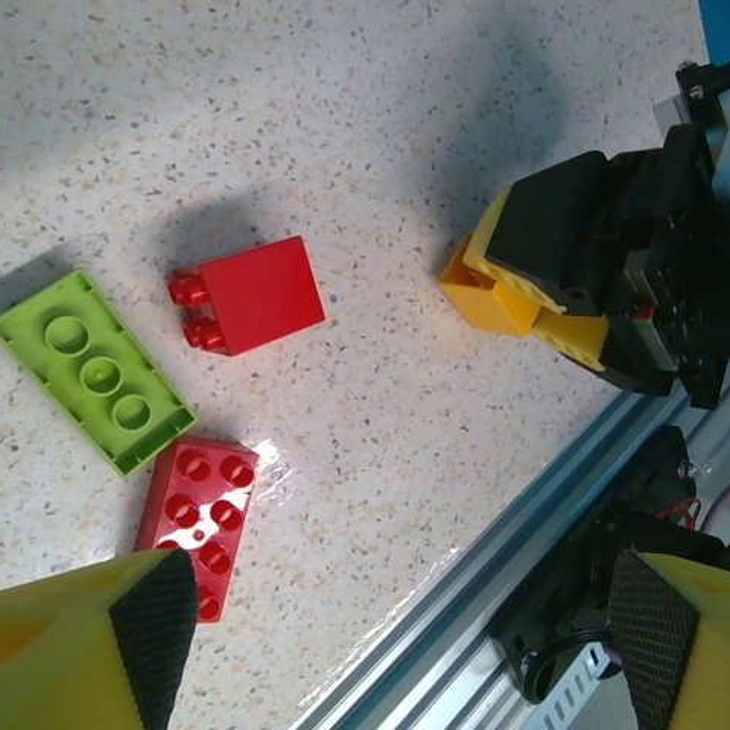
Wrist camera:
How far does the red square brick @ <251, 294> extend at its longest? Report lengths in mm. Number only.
49
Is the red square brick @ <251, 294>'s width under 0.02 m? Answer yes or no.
no
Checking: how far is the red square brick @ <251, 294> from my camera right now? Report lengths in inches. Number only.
7.8
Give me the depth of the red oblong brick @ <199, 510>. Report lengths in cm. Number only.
20.4
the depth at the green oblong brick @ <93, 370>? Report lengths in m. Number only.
0.192
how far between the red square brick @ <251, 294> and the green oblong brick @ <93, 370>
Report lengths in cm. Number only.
5.7
